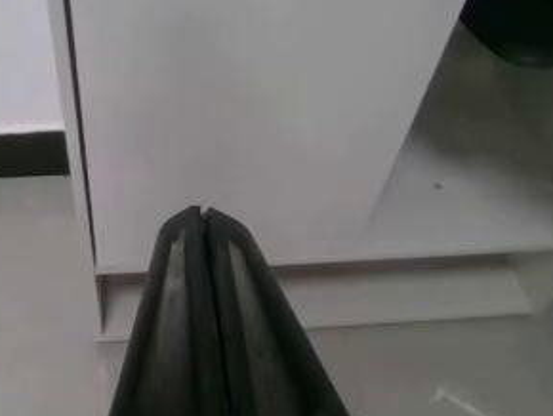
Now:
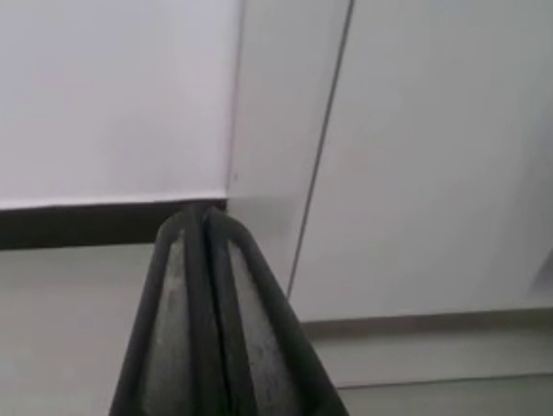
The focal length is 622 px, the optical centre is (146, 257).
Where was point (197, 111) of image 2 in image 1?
[27, 35]
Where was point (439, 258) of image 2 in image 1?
[242, 206]
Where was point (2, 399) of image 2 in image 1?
out of view
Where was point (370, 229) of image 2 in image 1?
[152, 176]
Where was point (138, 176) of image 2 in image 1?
out of view
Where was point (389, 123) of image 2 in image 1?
[134, 58]
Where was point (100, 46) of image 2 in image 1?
out of view
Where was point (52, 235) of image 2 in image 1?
out of view
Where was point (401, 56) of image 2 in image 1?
out of view
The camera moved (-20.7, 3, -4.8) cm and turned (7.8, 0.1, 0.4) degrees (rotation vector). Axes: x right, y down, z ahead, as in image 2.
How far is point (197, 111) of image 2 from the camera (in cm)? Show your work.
Match in image 1: (27, 35)
Lens distortion: small
Without the rotation = (27, 35) rotated by (-7.8, -0.1, -0.4) degrees = (29, 127)
Disparity in x = 29 - 197 = -168 px
Pixels from centre = 29 - 146 = -117 px
Depth = (focal length * move right - pixels from centre * move ahead) / disparity = (622 * (-20.7) - (-117) * (-4.8)) / (-168) = (-12875.4 - 561.6) / (-168) = -13437 / (-168) = 80.0 cm
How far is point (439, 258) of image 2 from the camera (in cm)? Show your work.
Match in image 1: (242, 206)
Lens distortion: small
Without the rotation = (242, 206) rotated by (-7.8, -0.1, -0.4) degrees = (241, 290)
Disparity in x = 241 - 439 = -198 px
Pixels from centre = 241 - 146 = 95 px
Depth = (focal length * move right - pixels from centre * move ahead) / disparity = (622 * (-20.7) - 95 * (-4.8)) / (-198) = (-12875.4 - (-456)) / (-198) = -12419.4 / (-198) = 62.7 cm
